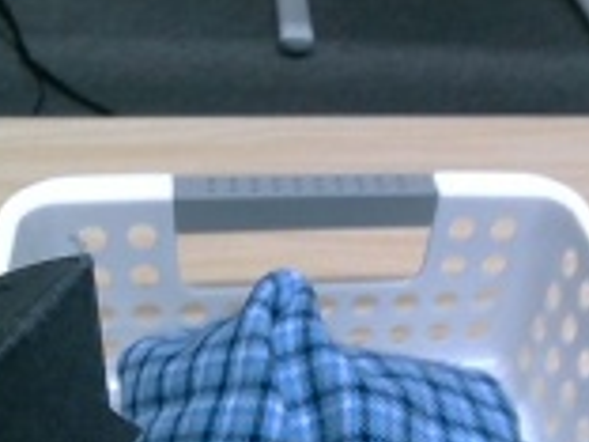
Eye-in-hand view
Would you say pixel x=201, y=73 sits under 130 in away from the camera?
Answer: Yes
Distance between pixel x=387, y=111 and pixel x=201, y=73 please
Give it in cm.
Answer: Roughly 38.1 cm in a straight line.
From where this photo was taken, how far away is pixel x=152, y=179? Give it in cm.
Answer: Maybe 24.8 cm.
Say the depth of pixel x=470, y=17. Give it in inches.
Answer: I'd say 77.3 in.
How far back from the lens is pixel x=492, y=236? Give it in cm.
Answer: Roughly 26.2 cm from the viewpoint.
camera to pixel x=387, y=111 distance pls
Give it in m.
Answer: 1.618 m, roughly.
